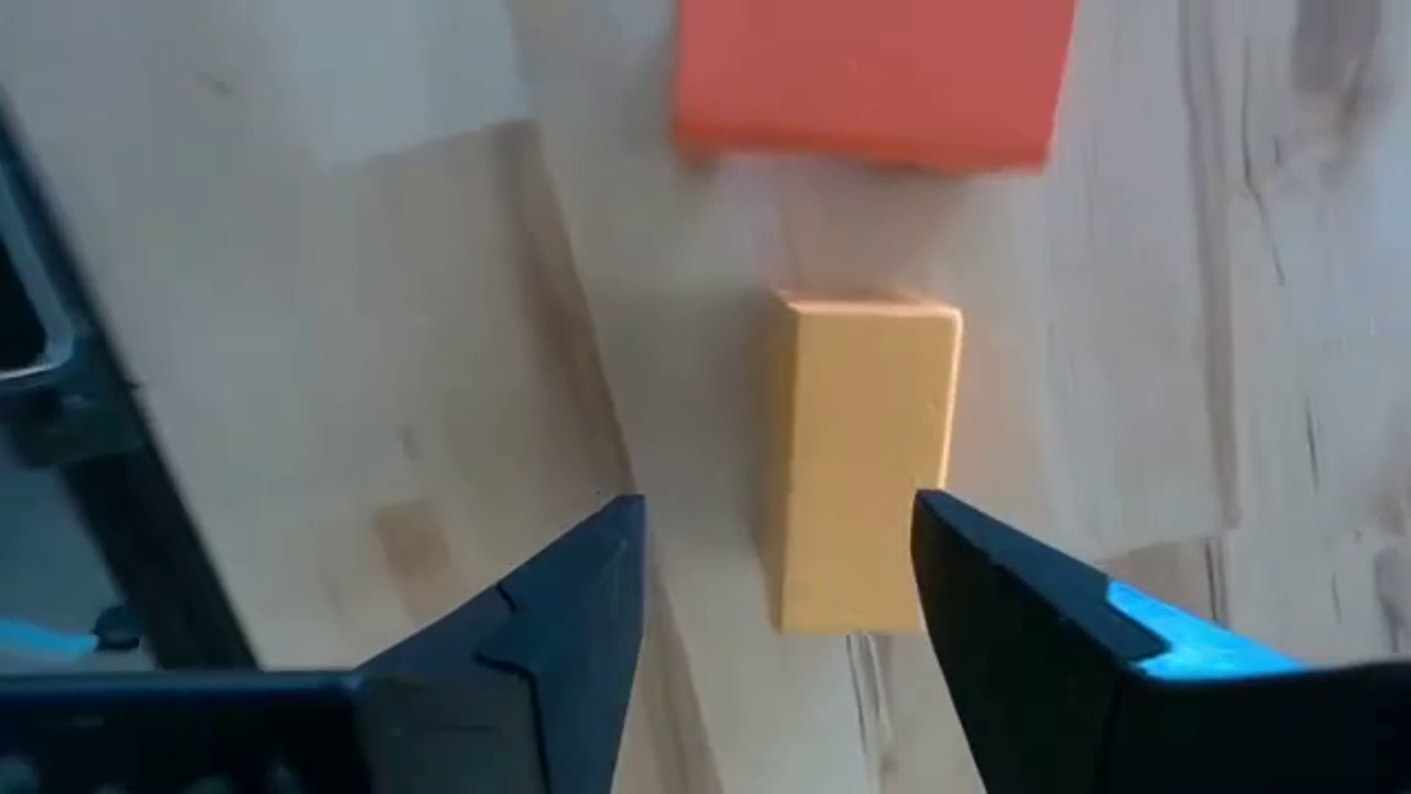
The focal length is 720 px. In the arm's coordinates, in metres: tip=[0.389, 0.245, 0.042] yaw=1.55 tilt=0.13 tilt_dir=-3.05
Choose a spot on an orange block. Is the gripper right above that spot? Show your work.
Orange block: at (860, 451)
Going straight down, the gripper lands at: (780, 488)
Error right in the image ≈ 0.013 m
Error up in the image ≈ 0.006 m
Image right, in the arm's axes = (cos(yaw), sin(yaw)) = (cos(1.55), sin(1.55)) = (0.021, 1.000)
Image up, in the arm's axes = (-sin(yaw), cos(yaw)) = (-1.000, 0.021)
Move = error right × image right + error up × image up = 0.013 × (0.021, 1.000) + 0.006 × (-1.000, 0.021) = (-0.006, 0.013) m
Goal = tip + move = (0.389, 0.245) + (-0.006, 0.013) = (0.383, 0.258) m
Distance to move = √((-0.006)² + 0.013²) = 0.014 m
Lined up (within 0.02 m)? 0.014 < 0.02, so yes
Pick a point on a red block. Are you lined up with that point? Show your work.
Red block: at (871, 78)
Going straight down, the gripper lands at: (780, 488)
Error right in the image ≈ 0.013 m
Error up in the image ≈ 0.066 m
Image right, in the arm's axes = (cos(yaw), sin(yaw)) = (cos(1.55), sin(1.55)) = (0.021, 1.000)
Image up, in the arm's axes = (-sin(yaw), cos(yaw)) = (-1.000, 0.021)
Move = error right × image right + error up × image up = 0.013 × (0.021, 1.000) + 0.066 × (-1.000, 0.021) = (-0.066, 0.014) m
Goal = tip + move = (0.389, 0.245) + (-0.066, 0.014) = (0.323, 0.259) m
Distance to move = √((-0.066)² + 0.014²) = 0.067 m
Lined up (within 0.02 m)? 0.067 ≥ 0.02, so no
